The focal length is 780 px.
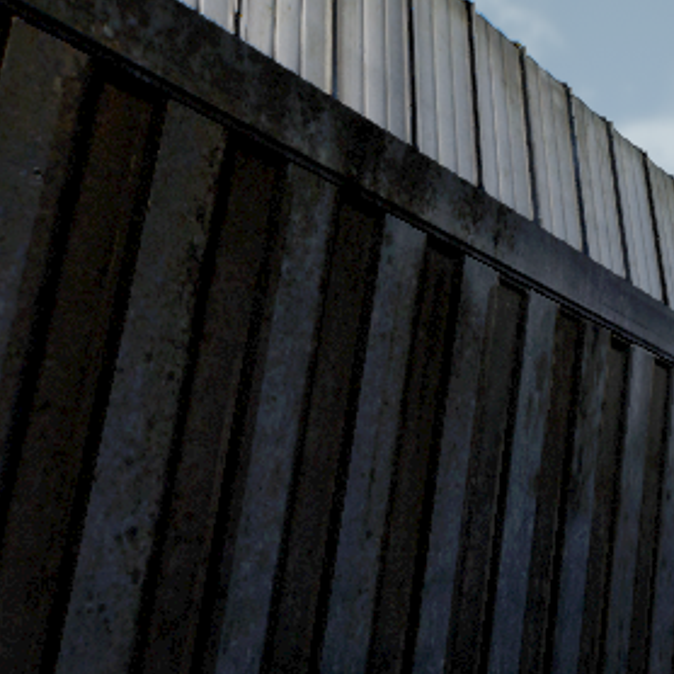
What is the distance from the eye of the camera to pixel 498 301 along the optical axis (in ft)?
7.48

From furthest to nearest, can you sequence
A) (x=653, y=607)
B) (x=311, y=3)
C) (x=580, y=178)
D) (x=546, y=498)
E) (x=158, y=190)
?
(x=580, y=178) > (x=311, y=3) > (x=653, y=607) > (x=546, y=498) > (x=158, y=190)

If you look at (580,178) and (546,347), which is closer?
(546,347)

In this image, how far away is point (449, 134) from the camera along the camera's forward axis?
12.3m

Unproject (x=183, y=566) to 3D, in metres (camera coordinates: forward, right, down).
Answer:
(1.58, -0.31, 0.47)

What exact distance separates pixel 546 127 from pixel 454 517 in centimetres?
1371

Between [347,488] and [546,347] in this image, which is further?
[546,347]

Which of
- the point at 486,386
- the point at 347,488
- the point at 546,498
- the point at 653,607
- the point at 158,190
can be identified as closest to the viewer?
the point at 158,190

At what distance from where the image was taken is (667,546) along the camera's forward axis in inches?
106

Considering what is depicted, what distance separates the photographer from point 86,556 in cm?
145

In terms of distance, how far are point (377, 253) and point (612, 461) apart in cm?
120

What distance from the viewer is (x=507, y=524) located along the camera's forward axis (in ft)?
7.11

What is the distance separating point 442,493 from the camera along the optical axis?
2.02 metres

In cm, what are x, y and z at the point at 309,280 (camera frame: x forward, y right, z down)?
(184, -5, -12)

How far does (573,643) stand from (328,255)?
4.73 ft

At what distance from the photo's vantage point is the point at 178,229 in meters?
1.66

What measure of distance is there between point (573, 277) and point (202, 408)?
1.37 metres

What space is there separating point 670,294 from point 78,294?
641 inches

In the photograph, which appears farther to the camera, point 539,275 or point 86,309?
point 539,275

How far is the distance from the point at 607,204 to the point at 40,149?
15.1 meters

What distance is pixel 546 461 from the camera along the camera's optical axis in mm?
2342

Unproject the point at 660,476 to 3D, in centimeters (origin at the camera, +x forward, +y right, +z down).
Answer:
(274, 121, 52)

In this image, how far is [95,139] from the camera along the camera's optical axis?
1.60m
